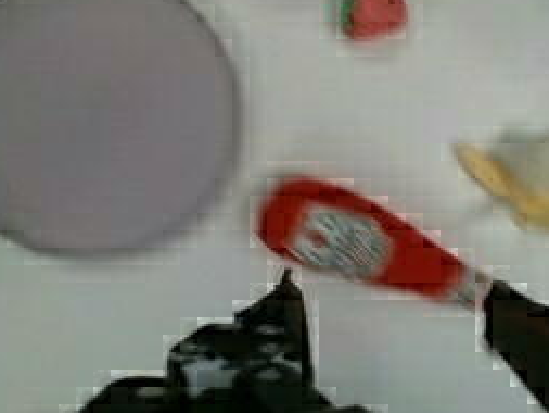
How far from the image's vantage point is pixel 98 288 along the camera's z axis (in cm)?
55.7

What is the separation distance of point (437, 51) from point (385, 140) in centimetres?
9.0

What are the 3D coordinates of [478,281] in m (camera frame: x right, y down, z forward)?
(0.172, 0.063, 0.569)

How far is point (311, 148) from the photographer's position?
22.45 inches

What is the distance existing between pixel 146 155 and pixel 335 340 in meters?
0.22

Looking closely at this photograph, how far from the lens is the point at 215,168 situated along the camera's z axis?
0.55 m

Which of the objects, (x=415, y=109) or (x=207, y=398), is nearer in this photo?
(x=207, y=398)

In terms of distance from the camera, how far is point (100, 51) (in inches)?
20.80

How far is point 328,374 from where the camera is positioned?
56.4 cm

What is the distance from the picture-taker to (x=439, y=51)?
0.58 m

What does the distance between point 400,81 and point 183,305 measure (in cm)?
26.6

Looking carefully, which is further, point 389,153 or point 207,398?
point 389,153

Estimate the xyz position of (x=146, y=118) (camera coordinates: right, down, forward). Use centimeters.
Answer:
(-10.4, -7.1, 54.1)

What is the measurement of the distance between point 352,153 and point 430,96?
0.09 metres

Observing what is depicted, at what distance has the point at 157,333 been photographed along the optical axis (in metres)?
0.56

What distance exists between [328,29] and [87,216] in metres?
0.26

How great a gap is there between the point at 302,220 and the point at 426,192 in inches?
4.40

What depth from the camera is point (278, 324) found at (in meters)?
0.14

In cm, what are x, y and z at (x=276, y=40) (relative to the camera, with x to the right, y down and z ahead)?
(0.2, -14.2, 57.0)

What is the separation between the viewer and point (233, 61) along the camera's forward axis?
0.56 meters

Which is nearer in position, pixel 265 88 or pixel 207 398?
pixel 207 398
